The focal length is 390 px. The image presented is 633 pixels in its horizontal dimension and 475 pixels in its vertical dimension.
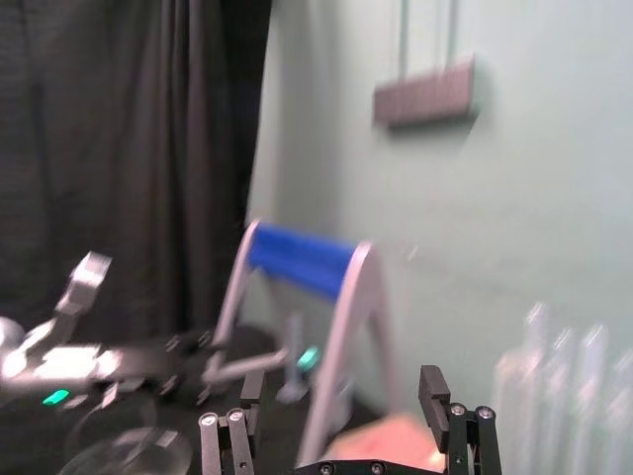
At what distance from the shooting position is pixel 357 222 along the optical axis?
1033 millimetres

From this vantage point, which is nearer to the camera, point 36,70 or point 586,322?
point 586,322

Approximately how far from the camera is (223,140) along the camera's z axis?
1.019 metres

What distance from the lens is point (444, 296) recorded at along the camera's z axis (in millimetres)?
817

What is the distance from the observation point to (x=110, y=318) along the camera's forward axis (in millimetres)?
1204

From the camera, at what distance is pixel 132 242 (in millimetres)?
1178

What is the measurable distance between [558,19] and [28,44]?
1.242 m

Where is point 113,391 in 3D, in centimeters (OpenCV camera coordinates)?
(-23.3, 16.6, 43.4)

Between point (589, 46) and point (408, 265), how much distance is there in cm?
51.1

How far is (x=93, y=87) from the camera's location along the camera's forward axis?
1105 mm

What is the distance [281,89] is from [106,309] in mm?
907

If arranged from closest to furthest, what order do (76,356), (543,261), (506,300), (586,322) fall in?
(76,356), (586,322), (543,261), (506,300)

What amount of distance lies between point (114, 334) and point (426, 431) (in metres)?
1.077

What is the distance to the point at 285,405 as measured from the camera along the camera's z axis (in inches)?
23.84

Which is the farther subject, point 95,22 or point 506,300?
point 95,22

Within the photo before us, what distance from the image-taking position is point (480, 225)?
741mm

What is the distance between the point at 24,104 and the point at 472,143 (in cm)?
115.2

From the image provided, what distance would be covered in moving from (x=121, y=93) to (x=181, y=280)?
22.78 inches

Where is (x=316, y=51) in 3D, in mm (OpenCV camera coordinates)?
(-13, -565, 1141)

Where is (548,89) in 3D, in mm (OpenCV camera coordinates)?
(370, -250, 626)

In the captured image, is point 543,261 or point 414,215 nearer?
point 543,261

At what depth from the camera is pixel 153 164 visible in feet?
3.736

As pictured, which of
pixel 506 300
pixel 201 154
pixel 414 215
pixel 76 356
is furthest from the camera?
pixel 201 154
